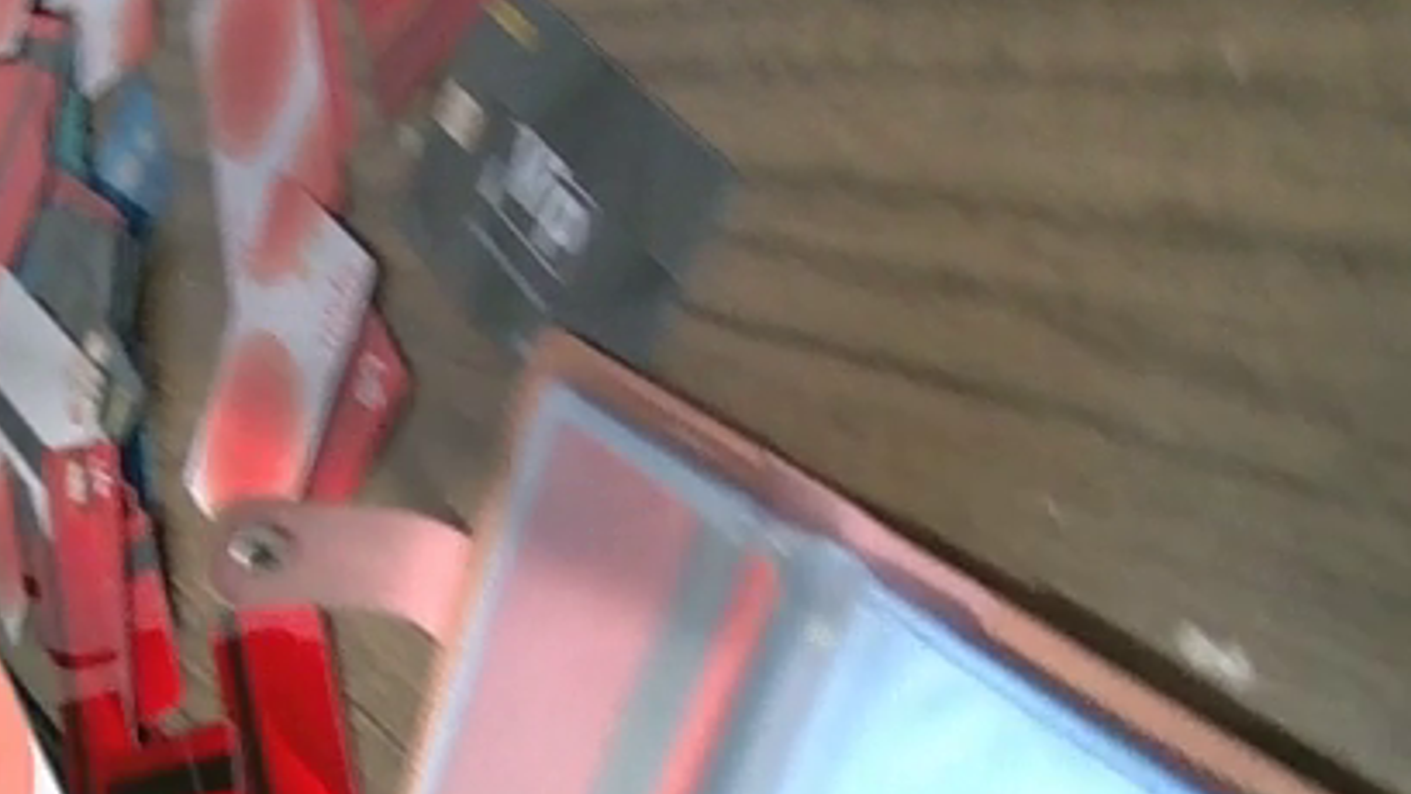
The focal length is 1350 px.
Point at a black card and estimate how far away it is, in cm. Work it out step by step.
Location: (567, 201)
Edges: (490, 332), (621, 69)
Size in pixels = √((621 − 490)² + (332 − 69)²) = 294 px
True size ≈ 5.2 cm
Depth = focal length × true size / size in pixels = 1350 × 5.2 / 294 = 23.9 cm
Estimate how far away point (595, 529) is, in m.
0.206
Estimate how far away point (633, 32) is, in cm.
21.8
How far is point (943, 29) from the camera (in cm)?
17.1
